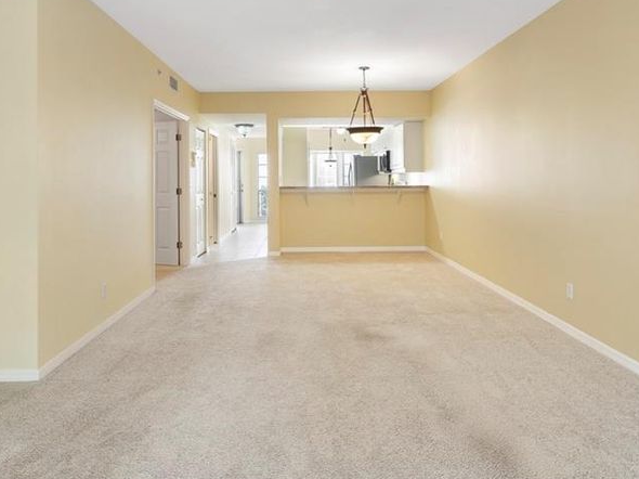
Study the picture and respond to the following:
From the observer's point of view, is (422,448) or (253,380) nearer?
(422,448)

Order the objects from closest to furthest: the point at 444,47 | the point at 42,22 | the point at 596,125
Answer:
the point at 42,22, the point at 596,125, the point at 444,47

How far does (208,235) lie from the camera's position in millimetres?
8253

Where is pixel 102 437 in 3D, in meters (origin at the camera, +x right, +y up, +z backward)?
(-1.01, -0.91, -2.23)

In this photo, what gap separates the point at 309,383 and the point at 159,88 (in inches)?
148

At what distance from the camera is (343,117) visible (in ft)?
23.7

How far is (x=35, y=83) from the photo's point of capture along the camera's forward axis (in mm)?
2671

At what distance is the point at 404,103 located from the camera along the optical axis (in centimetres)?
714

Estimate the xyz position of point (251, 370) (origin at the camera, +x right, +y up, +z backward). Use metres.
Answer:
(-0.43, -0.81, -3.01)

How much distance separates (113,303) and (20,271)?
123 centimetres

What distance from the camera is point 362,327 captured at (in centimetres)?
386

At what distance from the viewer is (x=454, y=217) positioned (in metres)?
6.38

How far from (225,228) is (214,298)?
17.5ft

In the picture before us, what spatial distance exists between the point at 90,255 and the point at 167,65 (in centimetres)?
276

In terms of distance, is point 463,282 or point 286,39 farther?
point 463,282

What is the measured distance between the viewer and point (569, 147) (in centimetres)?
355

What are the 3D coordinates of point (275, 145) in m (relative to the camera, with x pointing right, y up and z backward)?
(-0.68, 1.45, -7.07)

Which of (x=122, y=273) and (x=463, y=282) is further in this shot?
(x=463, y=282)

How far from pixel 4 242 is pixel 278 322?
6.88 ft

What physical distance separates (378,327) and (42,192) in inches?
103

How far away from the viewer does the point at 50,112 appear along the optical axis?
9.30 ft

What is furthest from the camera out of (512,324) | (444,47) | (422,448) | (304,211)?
(304,211)

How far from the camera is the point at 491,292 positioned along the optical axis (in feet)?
16.5
